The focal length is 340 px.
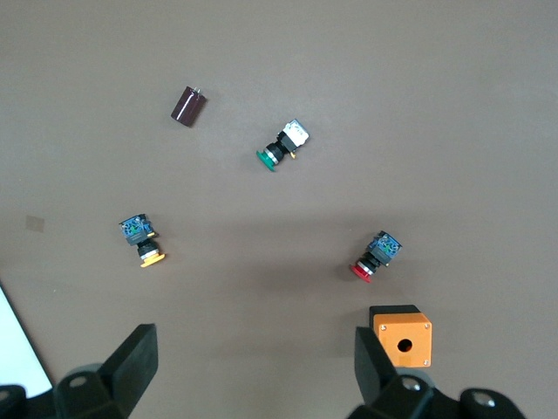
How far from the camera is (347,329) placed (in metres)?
0.557

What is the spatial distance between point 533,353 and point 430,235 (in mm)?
271

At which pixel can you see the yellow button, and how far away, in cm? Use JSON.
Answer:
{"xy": [142, 241], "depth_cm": 52.0}

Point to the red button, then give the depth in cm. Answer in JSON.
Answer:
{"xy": [374, 256], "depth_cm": 51.3}

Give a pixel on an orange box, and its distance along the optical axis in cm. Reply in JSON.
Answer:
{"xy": [402, 338], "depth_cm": 49.4}

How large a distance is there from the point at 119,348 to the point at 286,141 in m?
0.400

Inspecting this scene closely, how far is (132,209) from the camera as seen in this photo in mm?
538

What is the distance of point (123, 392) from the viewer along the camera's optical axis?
119mm

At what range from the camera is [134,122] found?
519 mm

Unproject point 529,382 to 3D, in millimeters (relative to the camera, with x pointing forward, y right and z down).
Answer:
(563, 418, 289)

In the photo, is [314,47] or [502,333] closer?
[314,47]

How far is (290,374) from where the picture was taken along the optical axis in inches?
22.47

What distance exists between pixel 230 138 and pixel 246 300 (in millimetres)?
262

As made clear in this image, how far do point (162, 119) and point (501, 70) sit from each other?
514 millimetres

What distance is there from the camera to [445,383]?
56.7cm

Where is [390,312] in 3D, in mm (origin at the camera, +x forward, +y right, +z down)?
(533, 173, 162)

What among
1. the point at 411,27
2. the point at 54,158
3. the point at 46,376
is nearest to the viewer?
the point at 411,27

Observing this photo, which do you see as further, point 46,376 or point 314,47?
point 46,376

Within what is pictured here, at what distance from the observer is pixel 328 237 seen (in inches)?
21.12

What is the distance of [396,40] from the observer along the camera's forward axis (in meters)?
0.493
